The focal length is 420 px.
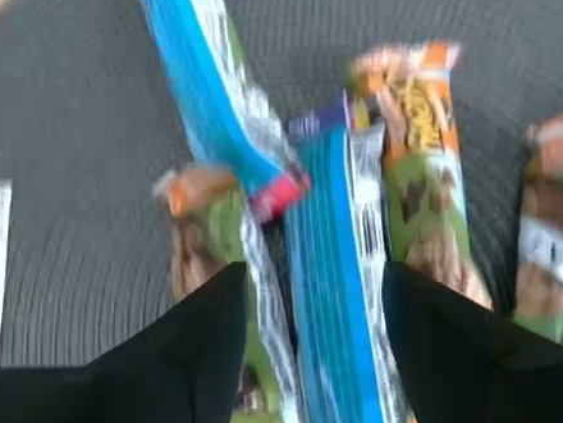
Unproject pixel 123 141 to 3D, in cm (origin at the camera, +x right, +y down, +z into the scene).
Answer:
(-6.0, -2.6, 15.5)

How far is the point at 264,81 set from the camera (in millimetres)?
157

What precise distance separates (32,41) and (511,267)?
20.1cm

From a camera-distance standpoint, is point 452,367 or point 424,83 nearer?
point 452,367

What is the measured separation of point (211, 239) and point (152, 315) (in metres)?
0.04

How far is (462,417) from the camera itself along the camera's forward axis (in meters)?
0.07

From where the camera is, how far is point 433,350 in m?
0.08

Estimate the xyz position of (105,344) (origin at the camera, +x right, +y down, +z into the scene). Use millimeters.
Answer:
(-60, 45, 141)

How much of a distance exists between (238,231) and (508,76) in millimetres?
113

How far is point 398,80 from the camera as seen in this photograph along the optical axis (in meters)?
0.14

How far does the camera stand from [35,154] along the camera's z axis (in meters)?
0.16

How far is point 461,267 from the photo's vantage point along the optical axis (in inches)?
4.52

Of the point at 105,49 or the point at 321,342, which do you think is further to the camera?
the point at 105,49

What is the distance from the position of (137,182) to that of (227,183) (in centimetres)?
4.3

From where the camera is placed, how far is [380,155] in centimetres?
13.0

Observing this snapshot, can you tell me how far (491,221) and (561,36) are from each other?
7.6cm

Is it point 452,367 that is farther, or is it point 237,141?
point 237,141

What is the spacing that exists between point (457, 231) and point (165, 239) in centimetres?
9.5

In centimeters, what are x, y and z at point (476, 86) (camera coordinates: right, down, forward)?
(7.1, -4.5, 15.1)

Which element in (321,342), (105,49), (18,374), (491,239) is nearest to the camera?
(18,374)

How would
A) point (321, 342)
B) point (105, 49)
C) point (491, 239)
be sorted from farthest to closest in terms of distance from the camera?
point (105, 49)
point (491, 239)
point (321, 342)

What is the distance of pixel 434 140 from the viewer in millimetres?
126

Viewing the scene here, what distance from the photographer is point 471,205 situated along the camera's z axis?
14.3 cm
